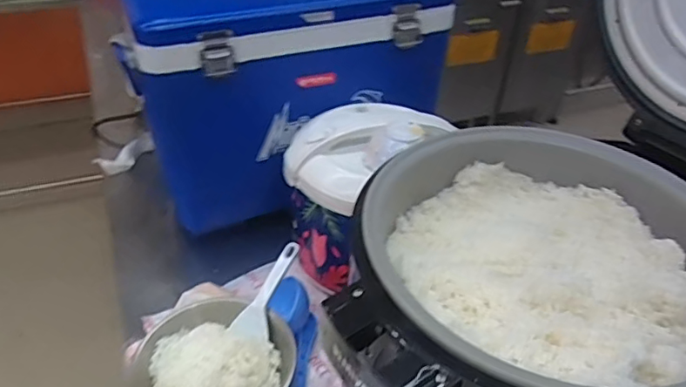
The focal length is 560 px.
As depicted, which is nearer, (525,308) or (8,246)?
(525,308)

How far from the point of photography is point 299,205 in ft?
2.627

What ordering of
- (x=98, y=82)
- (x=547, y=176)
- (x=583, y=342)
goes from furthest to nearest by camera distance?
1. (x=98, y=82)
2. (x=547, y=176)
3. (x=583, y=342)

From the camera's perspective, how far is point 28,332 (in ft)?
6.492

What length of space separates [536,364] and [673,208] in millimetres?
268

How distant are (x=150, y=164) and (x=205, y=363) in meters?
0.602

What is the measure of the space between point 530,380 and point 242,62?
593 millimetres

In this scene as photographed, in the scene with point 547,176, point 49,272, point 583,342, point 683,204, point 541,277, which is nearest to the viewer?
point 583,342

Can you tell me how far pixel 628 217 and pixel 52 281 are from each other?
2107 mm

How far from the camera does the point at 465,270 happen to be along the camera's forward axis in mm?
553

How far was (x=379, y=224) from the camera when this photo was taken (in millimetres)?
607

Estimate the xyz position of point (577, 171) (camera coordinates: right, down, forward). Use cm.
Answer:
(26.9, -2.6, 64.0)

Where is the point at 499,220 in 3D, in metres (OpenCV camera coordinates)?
(0.180, 0.031, 0.643)

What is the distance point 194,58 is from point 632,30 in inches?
21.95

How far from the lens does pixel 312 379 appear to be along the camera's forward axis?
0.753 m

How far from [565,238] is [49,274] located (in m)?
2.099

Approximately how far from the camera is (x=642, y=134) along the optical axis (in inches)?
24.23

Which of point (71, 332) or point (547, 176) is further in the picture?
point (71, 332)

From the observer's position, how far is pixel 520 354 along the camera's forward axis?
0.446 meters

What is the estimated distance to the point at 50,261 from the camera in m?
2.214

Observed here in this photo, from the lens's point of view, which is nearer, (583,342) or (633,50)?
(583,342)

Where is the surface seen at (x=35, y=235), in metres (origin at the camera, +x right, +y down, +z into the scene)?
(-1.254, 0.171, 2.303)

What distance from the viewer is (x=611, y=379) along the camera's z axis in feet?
1.342
